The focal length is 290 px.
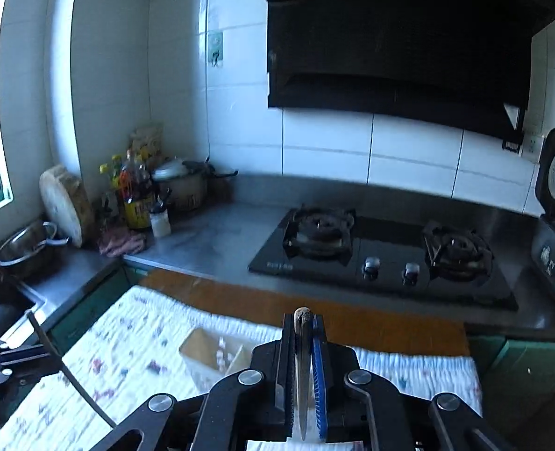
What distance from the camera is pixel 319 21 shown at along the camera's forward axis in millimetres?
754

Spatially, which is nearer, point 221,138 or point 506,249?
point 506,249

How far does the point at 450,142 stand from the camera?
0.86m

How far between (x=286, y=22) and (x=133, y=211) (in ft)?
2.73

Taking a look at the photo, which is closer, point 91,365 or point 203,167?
point 91,365

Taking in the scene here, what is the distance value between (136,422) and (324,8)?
102.3 centimetres

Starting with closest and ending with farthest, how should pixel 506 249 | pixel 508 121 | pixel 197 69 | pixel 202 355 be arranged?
pixel 202 355 < pixel 508 121 < pixel 506 249 < pixel 197 69

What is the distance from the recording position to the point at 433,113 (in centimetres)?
79.1

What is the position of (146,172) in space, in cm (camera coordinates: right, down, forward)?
(-47.6, -19.8, 96.4)

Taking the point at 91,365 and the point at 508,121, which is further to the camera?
the point at 508,121

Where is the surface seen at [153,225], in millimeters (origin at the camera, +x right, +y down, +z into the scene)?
(-426, -6, 925)

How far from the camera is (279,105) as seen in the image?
3.137ft

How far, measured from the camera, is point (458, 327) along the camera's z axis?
50.7cm

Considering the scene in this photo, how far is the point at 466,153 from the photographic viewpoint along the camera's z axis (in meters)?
0.85

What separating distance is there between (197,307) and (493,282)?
80.1 cm

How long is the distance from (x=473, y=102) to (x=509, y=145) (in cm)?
23.2

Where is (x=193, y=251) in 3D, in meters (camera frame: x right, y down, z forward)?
(-0.257, 0.075, 0.852)

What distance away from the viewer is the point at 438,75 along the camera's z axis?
2.323ft

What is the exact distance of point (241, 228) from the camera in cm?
98.1

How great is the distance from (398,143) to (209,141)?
765 mm

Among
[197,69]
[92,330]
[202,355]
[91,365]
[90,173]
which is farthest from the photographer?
[197,69]

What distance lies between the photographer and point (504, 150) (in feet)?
2.56

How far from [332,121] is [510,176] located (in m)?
0.71
